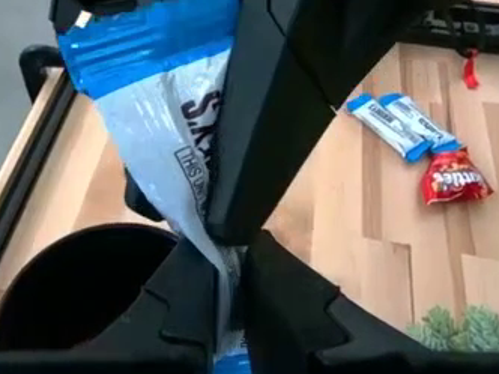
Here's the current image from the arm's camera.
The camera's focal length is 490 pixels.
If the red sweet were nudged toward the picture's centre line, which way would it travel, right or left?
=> left
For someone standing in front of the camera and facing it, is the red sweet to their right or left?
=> left
